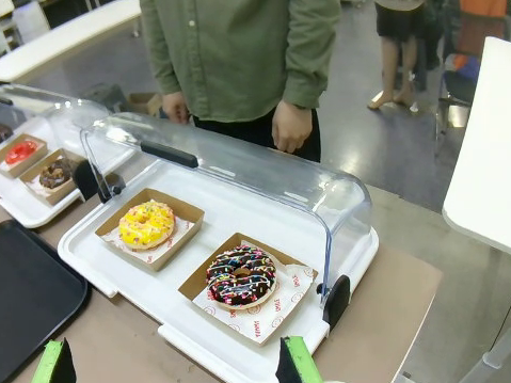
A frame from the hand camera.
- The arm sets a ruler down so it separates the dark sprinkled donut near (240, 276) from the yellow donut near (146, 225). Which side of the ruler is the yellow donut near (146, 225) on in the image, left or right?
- left
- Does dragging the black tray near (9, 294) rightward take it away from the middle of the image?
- no
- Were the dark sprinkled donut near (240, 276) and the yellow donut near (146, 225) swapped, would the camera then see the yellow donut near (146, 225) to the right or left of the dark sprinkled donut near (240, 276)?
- right
